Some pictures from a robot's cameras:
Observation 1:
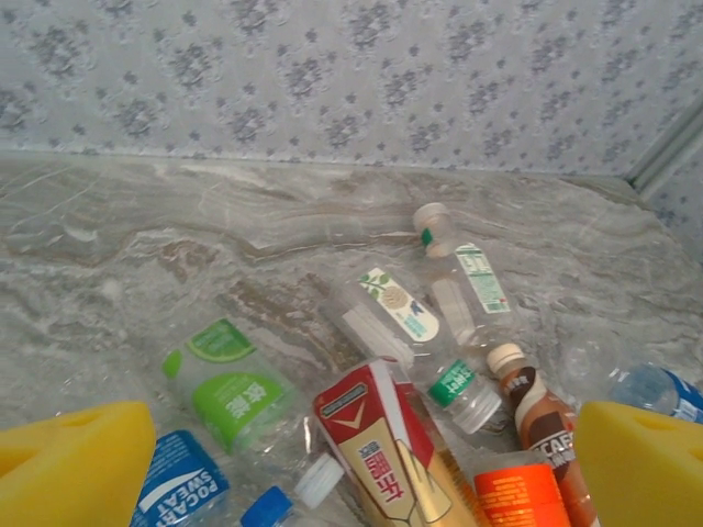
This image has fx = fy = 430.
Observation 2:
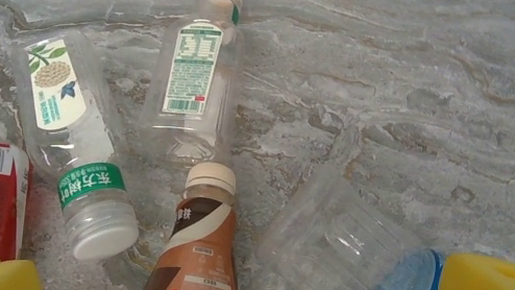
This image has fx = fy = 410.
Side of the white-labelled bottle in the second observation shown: left.
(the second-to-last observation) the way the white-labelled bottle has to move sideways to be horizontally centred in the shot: left.
